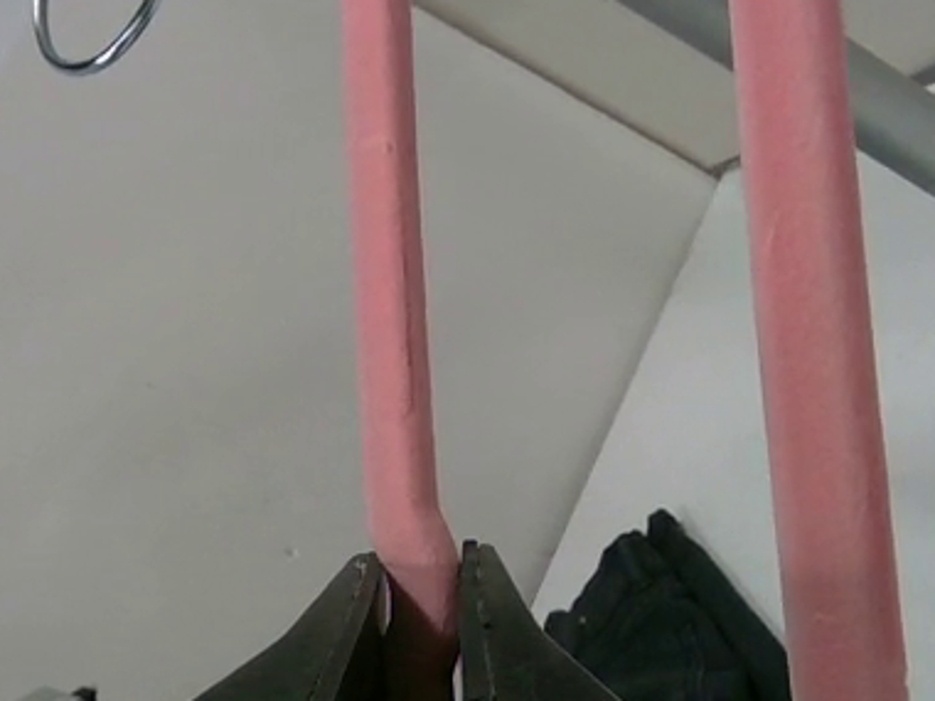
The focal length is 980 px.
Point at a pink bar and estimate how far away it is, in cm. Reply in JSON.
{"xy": [795, 134], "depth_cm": 10.6}
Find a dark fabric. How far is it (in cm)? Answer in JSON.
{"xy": [660, 625], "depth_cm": 57.2}
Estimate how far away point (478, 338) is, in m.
0.848
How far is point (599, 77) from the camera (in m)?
0.793
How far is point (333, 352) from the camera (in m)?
0.829
